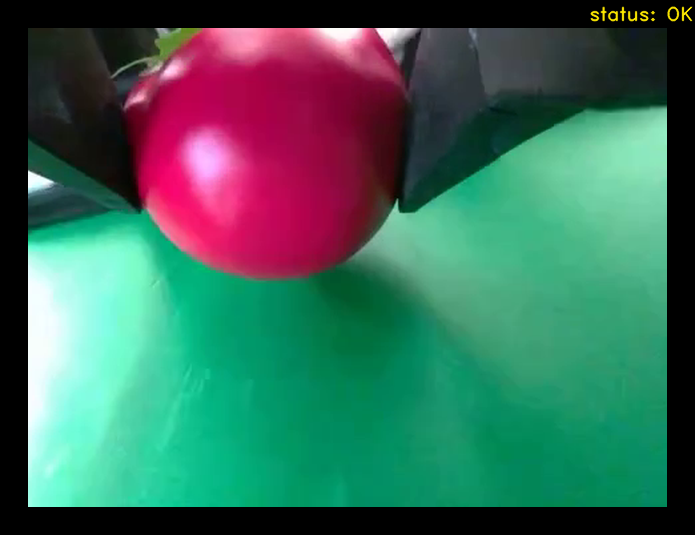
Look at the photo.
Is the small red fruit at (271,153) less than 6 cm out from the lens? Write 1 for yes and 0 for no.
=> 0
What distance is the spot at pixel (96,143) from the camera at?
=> ~8.0 cm
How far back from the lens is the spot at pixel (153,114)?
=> ~8.4 cm
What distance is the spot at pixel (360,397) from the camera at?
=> ~10.0 cm
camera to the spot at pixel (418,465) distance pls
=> ~8.7 cm
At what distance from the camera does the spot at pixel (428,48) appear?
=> ~8.5 cm
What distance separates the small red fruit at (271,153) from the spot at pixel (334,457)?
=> ~6.4 cm
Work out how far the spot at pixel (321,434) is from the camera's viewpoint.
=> ~9.5 cm
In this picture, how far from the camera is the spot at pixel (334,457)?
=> ~9.0 cm
